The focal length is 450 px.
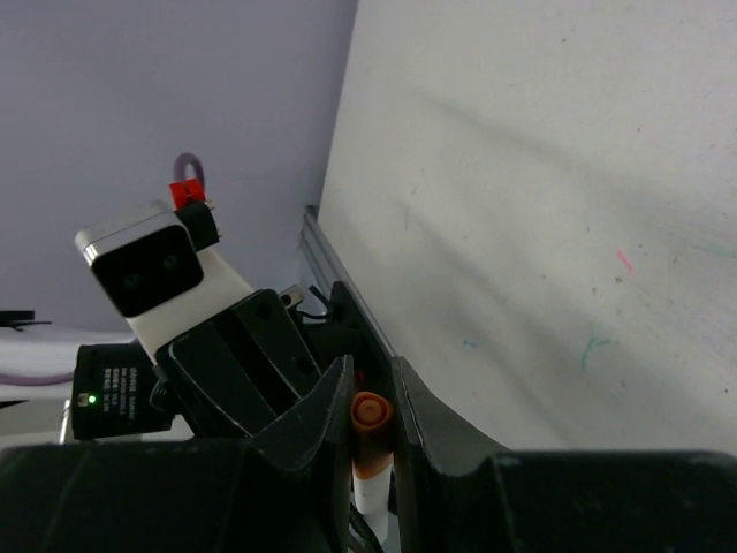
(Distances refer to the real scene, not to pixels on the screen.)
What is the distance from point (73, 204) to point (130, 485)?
0.697 meters

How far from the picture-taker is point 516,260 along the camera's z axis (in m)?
0.298

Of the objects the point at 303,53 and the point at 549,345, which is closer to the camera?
the point at 549,345

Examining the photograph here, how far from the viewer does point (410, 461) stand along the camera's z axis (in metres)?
0.074

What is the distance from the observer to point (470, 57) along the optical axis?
1.140 feet

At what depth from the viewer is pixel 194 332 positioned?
0.202 meters

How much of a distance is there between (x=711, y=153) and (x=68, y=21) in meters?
0.619

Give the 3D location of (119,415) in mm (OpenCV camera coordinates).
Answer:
(-145, 74, 251)

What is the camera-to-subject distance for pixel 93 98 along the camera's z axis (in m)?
0.542

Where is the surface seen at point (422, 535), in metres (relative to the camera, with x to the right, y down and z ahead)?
(0.006, 0.034, 0.060)

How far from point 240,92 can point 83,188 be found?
24.2cm

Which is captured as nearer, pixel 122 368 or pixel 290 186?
pixel 122 368

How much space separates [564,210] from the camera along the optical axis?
0.263 m

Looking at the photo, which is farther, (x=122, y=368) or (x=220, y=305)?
(x=122, y=368)

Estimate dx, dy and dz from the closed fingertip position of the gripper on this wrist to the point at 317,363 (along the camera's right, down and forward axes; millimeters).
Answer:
(-27, 19, 61)

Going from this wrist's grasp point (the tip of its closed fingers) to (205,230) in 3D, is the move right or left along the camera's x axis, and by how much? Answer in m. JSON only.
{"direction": "left", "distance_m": 0.079}

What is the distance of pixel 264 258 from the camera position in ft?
2.456

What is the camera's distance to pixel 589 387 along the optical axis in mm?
245

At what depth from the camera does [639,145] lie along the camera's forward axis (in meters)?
0.221

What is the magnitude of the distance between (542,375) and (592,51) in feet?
0.612

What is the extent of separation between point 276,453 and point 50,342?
0.395 m

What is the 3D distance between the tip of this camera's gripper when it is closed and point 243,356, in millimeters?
89

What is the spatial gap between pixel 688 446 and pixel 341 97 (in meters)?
0.544

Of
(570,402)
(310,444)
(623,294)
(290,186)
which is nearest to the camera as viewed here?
(310,444)

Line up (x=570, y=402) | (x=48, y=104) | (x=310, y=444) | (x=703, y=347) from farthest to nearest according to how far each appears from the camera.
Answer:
(x=48, y=104) > (x=570, y=402) > (x=703, y=347) > (x=310, y=444)

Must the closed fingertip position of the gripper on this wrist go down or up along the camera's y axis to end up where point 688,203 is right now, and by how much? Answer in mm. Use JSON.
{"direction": "up", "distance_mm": 54}

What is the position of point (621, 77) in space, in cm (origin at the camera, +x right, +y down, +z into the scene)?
(12.6, -10.6, 23.1)
